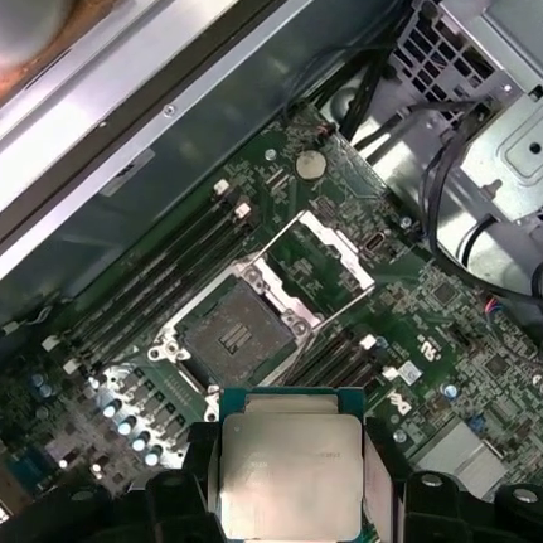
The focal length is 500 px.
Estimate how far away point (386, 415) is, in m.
0.33
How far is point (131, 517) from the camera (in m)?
0.10
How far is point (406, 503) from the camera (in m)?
0.10
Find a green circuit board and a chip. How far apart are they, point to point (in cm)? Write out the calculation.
Green circuit board: pixel (436, 372), depth ≈ 32.8 cm
Chip: pixel (241, 334), depth ≈ 32.8 cm
Gap in the image plane ≈ 13.1 cm
Depth gap = 32.8 - 32.8 = 0.0 cm
Total distance = √(gap in the image plane² + depth gap²) = √(13.1² + 0.0²) = 13.1 cm
